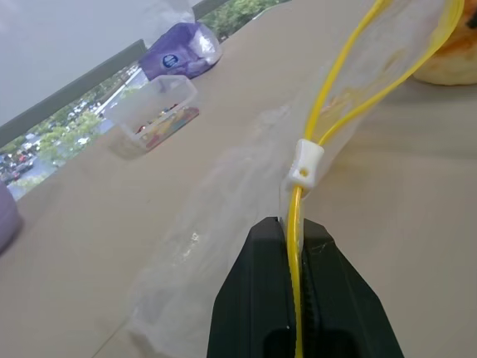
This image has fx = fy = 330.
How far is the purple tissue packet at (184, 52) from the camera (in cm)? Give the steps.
Real size ~ 9.9 cm
Opposite edges: (156, 77), (210, 31)
Size in the image = sqrt((210 - 156)**2 + (77 - 31)**2) = 71 px
Depth = focal length * real size / size in the image = 330 * 9.9 / 71 = 46.0 cm
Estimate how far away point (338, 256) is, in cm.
7.1
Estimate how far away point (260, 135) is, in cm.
25.9
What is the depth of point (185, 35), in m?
0.429
